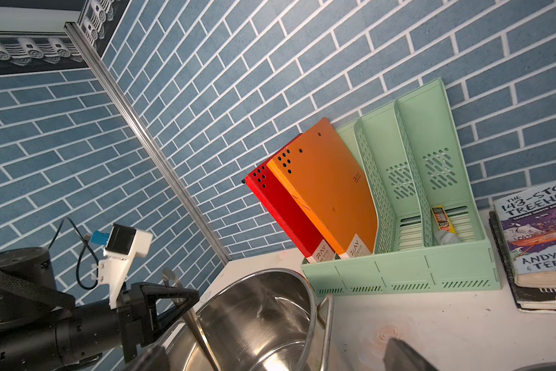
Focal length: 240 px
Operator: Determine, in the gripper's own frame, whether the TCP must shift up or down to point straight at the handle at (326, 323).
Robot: down
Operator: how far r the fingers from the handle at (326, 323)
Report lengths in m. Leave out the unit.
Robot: 0.189
